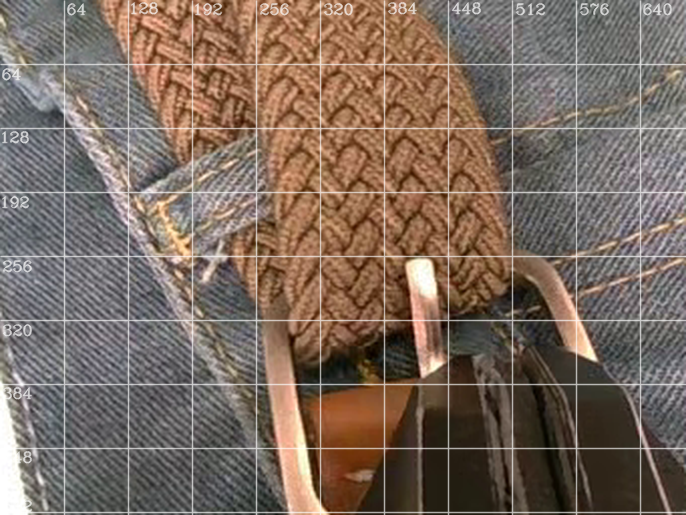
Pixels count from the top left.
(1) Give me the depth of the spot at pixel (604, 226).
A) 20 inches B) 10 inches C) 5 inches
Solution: C) 5 inches
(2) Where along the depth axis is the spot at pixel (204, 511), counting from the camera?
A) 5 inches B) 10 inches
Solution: A) 5 inches
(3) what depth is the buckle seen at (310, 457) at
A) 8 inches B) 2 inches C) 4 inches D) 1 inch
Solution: C) 4 inches
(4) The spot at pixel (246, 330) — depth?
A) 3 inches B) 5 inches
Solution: B) 5 inches
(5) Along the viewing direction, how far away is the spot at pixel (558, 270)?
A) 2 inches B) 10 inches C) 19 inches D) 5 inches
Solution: D) 5 inches
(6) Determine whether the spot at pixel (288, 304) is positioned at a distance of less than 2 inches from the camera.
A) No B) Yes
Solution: A) No
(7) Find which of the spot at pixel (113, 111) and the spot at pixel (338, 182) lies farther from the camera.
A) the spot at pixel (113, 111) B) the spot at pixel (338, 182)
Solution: A) the spot at pixel (113, 111)
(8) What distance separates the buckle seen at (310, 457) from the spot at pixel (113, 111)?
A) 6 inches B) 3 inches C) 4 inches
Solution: B) 3 inches
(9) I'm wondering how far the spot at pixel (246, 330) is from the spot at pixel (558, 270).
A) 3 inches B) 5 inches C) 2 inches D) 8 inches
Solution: C) 2 inches
